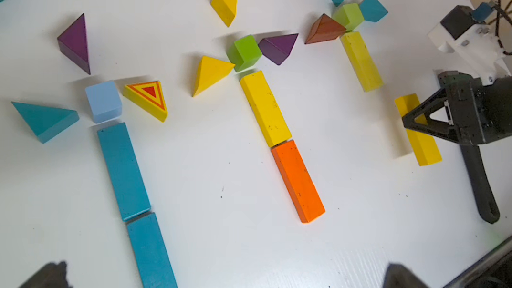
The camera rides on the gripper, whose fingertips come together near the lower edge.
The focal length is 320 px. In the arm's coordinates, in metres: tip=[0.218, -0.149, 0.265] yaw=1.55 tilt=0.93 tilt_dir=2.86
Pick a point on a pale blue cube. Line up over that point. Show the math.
Pale blue cube: pixel (103, 101)
Where the gripper would land: (143, 260)
Gap right in the picture ~ -0.055 m
Gap up in the picture ~ 0.138 m
Picture right, in the arm's axes = (cos(yaw), sin(yaw)) = (cos(1.55), sin(1.55)) = (0.021, 1.000)
Picture up, in the arm's axes = (-sin(yaw), cos(yaw)) = (-1.000, 0.021)
Move = gap right * picture right + gap up * picture up = -0.055 * (0.021, 1.000) + 0.138 * (-1.000, 0.021) = (-0.139, -0.052) m
New position = tip + move = (0.218, -0.149) + (-0.139, -0.052) = (0.079, -0.201) m
Length of the move = sqrt((-0.139)**2 + (-0.052)**2) = 0.148 m
Lined up before moving (within 0.02 m)? 0.148 >= 0.02, so no
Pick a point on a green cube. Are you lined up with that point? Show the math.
Green cube: pixel (244, 52)
Where the gripper would land: (143, 260)
Gap right in the picture ~ 0.099 m
Gap up in the picture ~ 0.219 m
Picture right, in the arm's axes = (cos(yaw), sin(yaw)) = (cos(1.55), sin(1.55)) = (0.021, 1.000)
Picture up, in the arm's axes = (-sin(yaw), cos(yaw)) = (-1.000, 0.021)
Move = gap right * picture right + gap up * picture up = 0.099 * (0.021, 1.000) + 0.219 * (-1.000, 0.021) = (-0.217, 0.104) m
New position = tip + move = (0.218, -0.149) + (-0.217, 0.104) = (0.001, -0.045) m
Length of the move = sqrt((-0.217)**2 + 0.104**2) = 0.241 m
Lined up (within 0.02 m)? 0.241 >= 0.02, so no
